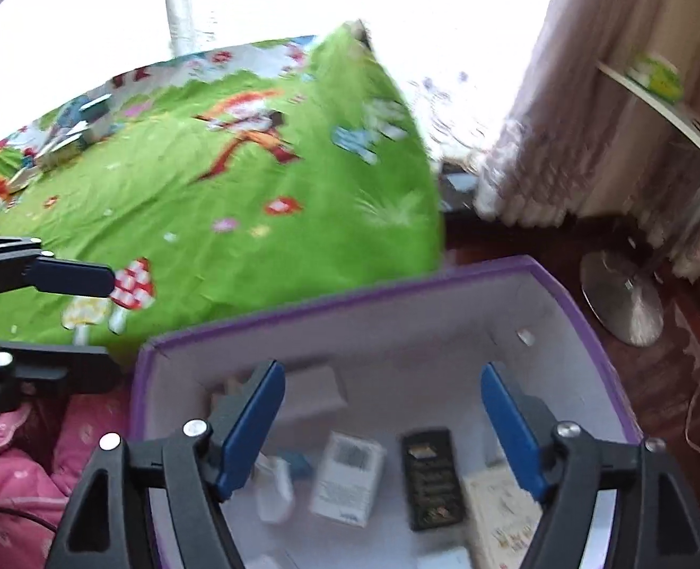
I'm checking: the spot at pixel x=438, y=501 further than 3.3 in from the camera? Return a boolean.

True

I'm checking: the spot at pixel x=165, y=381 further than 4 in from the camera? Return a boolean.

True

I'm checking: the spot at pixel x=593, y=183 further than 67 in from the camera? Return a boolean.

False

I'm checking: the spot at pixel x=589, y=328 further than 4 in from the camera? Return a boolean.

True

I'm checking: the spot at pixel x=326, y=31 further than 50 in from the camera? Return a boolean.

False

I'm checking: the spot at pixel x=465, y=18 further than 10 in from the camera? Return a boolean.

True

